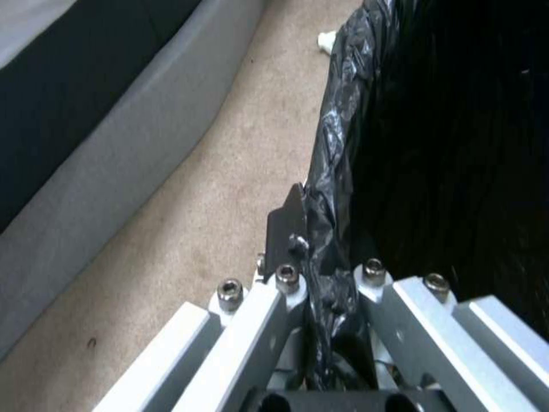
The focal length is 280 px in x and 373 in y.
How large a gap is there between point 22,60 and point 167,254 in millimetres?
312

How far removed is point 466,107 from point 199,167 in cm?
57.5

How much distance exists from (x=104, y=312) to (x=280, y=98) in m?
0.541

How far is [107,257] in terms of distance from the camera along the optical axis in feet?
1.928

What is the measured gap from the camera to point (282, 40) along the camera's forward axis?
883mm

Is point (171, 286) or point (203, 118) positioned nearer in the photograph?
point (171, 286)

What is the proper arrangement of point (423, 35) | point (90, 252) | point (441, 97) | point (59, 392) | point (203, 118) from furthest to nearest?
point (203, 118) → point (90, 252) → point (59, 392) → point (441, 97) → point (423, 35)

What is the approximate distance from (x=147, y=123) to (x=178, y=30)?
0.577 ft

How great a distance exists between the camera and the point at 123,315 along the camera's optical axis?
0.513 meters

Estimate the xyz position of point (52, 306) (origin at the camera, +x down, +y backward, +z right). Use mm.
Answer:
(143, -553, -440)

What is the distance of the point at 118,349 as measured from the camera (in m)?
0.483

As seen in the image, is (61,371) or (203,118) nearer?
(61,371)

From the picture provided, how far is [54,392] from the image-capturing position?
0.469m

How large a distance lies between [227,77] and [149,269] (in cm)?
44.3

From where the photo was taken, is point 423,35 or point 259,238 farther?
point 259,238

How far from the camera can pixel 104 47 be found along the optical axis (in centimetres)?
47.5

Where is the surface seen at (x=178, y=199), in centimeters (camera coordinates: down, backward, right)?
(-1.8, -63.2, -21.4)

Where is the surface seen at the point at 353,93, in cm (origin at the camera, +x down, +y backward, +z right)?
(-4.0, -12.7, 3.6)

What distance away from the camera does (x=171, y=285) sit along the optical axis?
0.524 metres

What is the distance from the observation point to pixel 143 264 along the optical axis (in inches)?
22.10

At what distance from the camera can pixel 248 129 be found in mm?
705

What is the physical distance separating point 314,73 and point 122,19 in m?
0.466

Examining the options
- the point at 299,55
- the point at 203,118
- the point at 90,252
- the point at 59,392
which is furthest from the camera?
the point at 299,55
